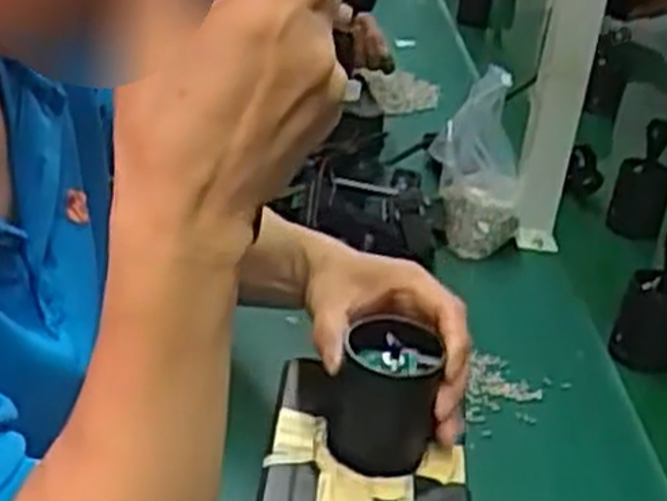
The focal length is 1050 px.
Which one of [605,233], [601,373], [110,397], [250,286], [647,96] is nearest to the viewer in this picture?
[110,397]

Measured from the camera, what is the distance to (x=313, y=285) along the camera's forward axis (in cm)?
64.2

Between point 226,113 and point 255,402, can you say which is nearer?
point 226,113

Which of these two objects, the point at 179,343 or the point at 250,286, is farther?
the point at 250,286

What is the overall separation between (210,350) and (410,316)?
229 mm

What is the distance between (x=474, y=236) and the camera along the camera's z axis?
102.2cm

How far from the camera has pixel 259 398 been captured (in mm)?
778

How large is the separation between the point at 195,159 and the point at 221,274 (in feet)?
0.148

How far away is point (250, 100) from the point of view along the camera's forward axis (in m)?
0.361

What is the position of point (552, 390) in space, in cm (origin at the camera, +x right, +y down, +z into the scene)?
(16.7, 10.7, 80.7)

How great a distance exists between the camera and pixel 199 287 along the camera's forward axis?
37.6 cm

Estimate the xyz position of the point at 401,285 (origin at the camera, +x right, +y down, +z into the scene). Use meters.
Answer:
(0.039, 0.020, 0.605)

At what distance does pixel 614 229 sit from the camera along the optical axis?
115.7cm

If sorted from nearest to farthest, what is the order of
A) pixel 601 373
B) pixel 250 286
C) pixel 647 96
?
pixel 250 286, pixel 601 373, pixel 647 96

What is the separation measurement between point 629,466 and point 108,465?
0.455 meters

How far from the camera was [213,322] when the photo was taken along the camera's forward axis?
0.381 m

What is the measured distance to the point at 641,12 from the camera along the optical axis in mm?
2126

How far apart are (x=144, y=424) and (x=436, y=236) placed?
0.660 m

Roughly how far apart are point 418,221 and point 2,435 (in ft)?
2.022

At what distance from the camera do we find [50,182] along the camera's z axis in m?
0.632

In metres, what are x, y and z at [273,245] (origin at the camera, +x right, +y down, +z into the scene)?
(-0.039, -0.003, 0.688)

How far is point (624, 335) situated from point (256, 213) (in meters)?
0.564

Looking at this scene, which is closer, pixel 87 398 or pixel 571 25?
pixel 87 398
